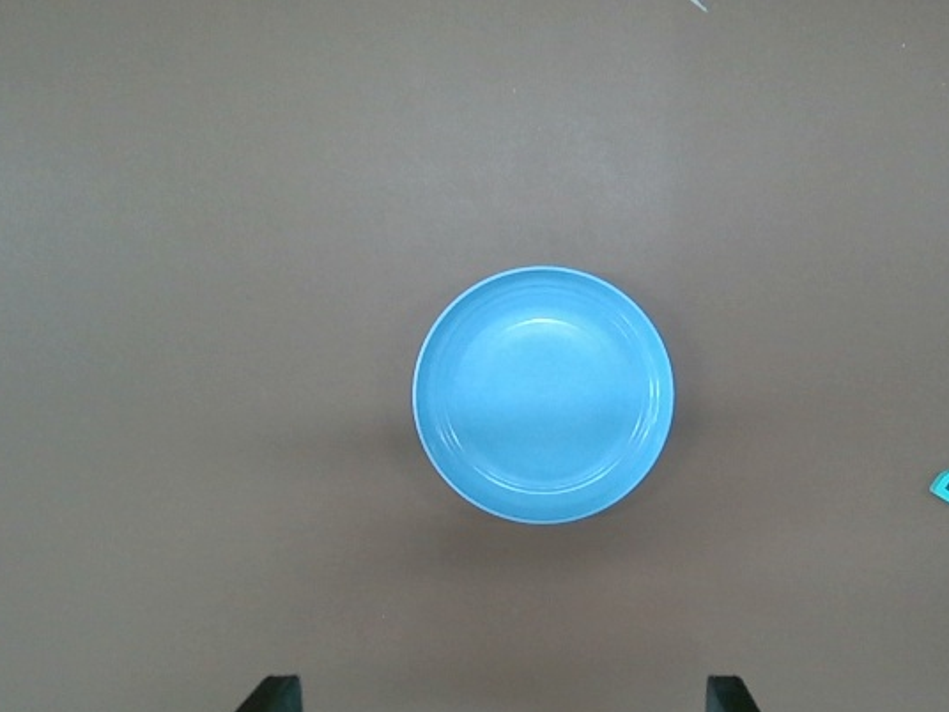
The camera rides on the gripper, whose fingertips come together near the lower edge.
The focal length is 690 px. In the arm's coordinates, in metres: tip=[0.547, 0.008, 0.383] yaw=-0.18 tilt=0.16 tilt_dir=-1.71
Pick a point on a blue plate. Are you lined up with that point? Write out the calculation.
Blue plate: at (540, 374)
Where the gripper would land: (531, 392)
Offset right in the image ≈ 0.008 m
Offset up in the image ≈ 0.015 m
Image right, in the arm's axes = (cos(yaw), sin(yaw)) = (cos(-0.18), sin(-0.18)) = (0.984, -0.179)
Image up, in the arm's axes = (-sin(yaw), cos(yaw)) = (0.179, 0.984)
Move = offset right × image right + offset up × image up = 0.008 × (0.984, -0.179) + 0.015 × (0.179, 0.984) = (0.011, 0.013) m
Goal = tip + move = (0.547, 0.008) + (0.011, 0.013) = (0.558, 0.021) m
Distance to move = √(0.011² + 0.013²) = 0.017 m
Lined up (within 0.02 m)? 0.017 < 0.02, so yes
